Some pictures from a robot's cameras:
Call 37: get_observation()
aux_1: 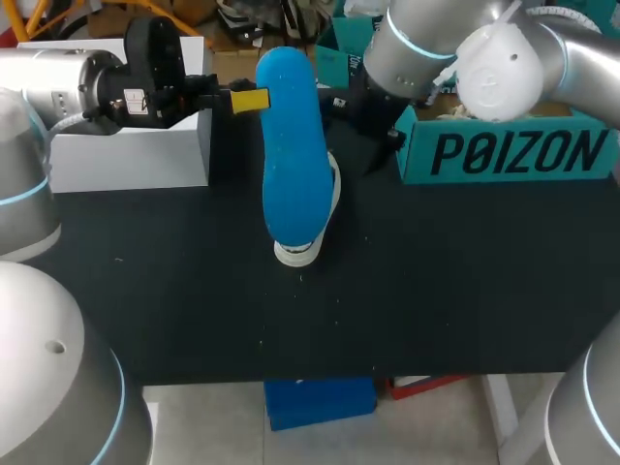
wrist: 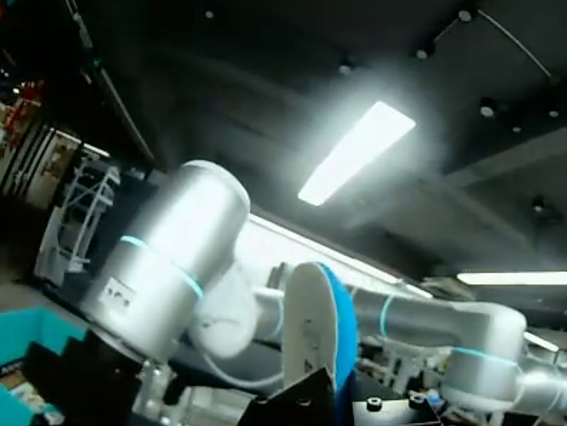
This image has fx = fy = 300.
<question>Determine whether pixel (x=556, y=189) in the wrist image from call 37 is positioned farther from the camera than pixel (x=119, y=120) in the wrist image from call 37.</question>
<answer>no</answer>
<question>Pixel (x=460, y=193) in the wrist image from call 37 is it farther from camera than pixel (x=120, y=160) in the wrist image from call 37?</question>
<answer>no</answer>
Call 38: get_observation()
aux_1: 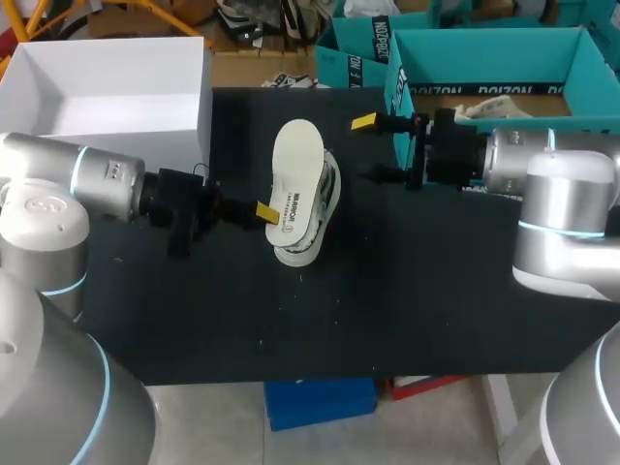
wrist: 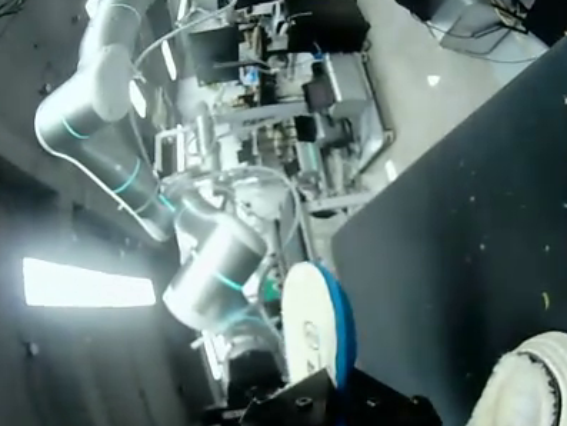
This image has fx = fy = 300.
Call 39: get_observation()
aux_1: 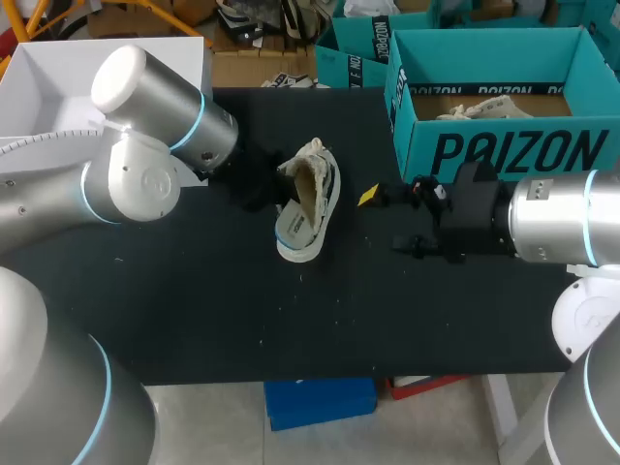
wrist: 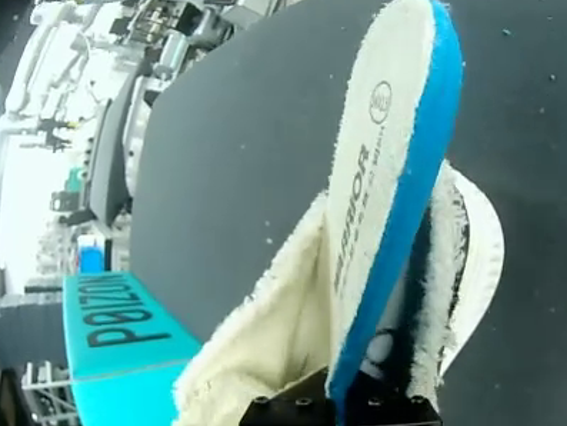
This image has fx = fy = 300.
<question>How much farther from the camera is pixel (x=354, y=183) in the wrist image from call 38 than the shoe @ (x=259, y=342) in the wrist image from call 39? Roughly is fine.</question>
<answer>2.3 m</answer>
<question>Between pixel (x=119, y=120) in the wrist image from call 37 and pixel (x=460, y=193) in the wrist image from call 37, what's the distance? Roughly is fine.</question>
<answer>4.6 m</answer>
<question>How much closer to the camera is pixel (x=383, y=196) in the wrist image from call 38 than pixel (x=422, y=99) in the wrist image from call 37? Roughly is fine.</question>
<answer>1.6 m</answer>
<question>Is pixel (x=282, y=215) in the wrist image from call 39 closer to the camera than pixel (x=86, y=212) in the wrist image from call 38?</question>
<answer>yes</answer>
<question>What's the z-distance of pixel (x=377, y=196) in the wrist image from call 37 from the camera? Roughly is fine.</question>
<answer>3.4 m</answer>
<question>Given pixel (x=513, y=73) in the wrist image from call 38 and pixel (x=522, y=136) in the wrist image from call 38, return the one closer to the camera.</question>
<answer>pixel (x=522, y=136) in the wrist image from call 38</answer>
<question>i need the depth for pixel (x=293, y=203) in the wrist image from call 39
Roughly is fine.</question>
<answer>0.2 m</answer>
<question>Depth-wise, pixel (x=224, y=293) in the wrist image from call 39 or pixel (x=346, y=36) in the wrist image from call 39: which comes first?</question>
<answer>pixel (x=346, y=36) in the wrist image from call 39</answer>
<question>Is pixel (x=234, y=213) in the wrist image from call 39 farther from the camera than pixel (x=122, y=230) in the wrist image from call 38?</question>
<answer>no</answer>
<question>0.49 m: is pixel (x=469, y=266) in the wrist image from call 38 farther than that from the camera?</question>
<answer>no</answer>
